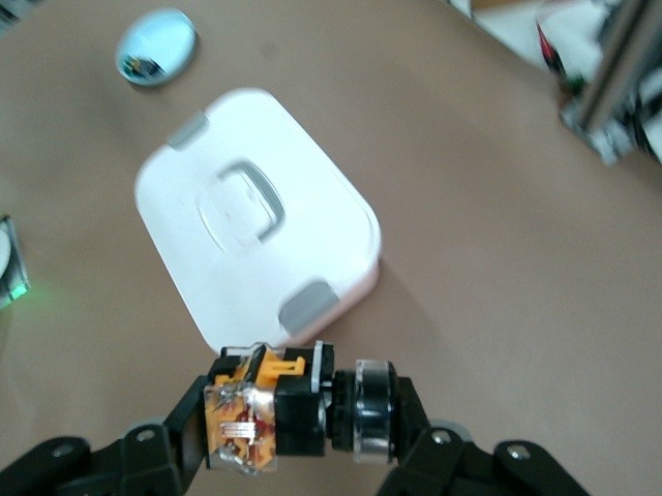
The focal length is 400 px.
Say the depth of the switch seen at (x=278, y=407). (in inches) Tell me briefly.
The estimated depth of the switch seen at (x=278, y=407) from the camera is 5.2 in.
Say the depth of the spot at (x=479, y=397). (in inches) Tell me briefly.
The estimated depth of the spot at (x=479, y=397) from the camera is 19.3 in.
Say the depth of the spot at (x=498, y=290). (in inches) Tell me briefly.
The estimated depth of the spot at (x=498, y=290) from the camera is 20.4 in.
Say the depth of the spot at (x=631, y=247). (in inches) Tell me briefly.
The estimated depth of the spot at (x=631, y=247) from the camera is 19.3 in.
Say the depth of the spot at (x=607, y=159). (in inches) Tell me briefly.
The estimated depth of the spot at (x=607, y=159) from the camera is 20.7 in.
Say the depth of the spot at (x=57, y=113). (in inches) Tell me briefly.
The estimated depth of the spot at (x=57, y=113) from the camera is 35.1 in.
